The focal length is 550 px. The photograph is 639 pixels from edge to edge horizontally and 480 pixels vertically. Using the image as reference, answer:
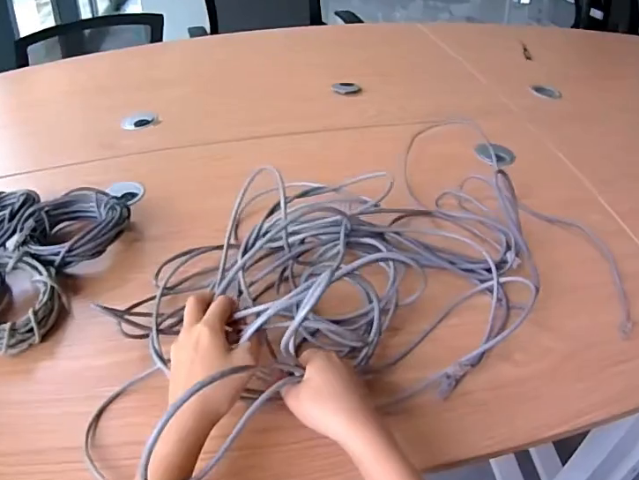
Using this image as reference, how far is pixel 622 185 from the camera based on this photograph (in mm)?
795

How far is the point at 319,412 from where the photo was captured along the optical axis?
39.1 cm

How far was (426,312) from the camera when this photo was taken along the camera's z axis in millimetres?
571

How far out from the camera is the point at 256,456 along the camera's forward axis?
0.453 metres

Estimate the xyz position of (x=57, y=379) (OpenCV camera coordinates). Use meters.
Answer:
(-0.269, 0.143, 0.502)

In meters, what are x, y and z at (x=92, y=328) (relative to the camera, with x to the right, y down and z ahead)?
(-0.253, 0.098, 0.567)

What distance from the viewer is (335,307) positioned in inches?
22.80

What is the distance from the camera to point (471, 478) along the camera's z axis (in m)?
1.102

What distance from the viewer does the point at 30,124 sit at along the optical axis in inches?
38.33

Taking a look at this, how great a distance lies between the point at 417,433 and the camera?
1.512 ft

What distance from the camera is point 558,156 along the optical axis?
85.8cm
